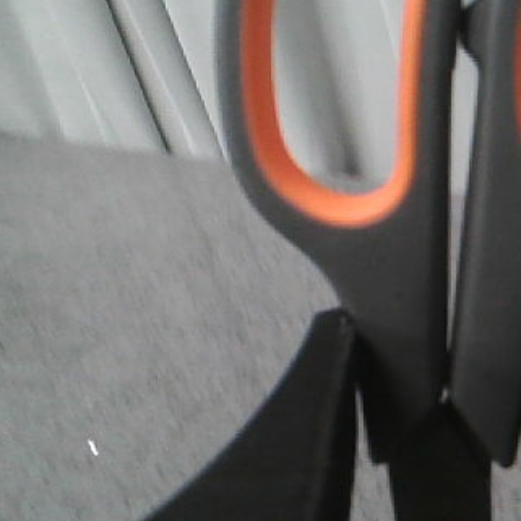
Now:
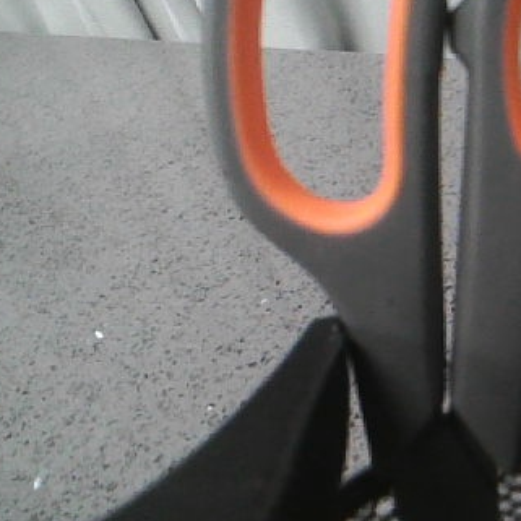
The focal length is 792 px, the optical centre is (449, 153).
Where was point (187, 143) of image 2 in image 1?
[192, 258]
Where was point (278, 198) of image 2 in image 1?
moved
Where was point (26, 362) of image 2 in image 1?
[20, 472]
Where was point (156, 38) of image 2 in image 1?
[169, 152]
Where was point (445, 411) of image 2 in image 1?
moved
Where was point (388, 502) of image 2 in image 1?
moved
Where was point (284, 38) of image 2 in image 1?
hidden
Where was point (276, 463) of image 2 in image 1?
on the gripper
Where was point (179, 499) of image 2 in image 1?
on the gripper
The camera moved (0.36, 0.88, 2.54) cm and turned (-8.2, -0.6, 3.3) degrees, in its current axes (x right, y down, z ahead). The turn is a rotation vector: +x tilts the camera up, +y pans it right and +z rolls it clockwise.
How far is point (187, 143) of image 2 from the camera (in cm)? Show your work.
In image 1: (192, 258)
Lens distortion: small
With the camera's turn undone = (192, 258) rotated by (8.2, 0.6, -3.3) degrees = (207, 158)
Disparity in x = 207 − 187 = 20 px
Pixels from centre = 207 − 449 = -242 px
Depth = (focal length × move right − pixels from centre × move ahead) ÷ disparity = (792 × 0.36 − (-242) × 2.54) ÷ 20 = (285.12 − (-614.68)) ÷ 20 = 899.8 ÷ 20 = 45.0 cm
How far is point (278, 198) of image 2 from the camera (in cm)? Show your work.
In image 1: it moved, so can't triangulate
Depth by eye ≈ 10.3 cm
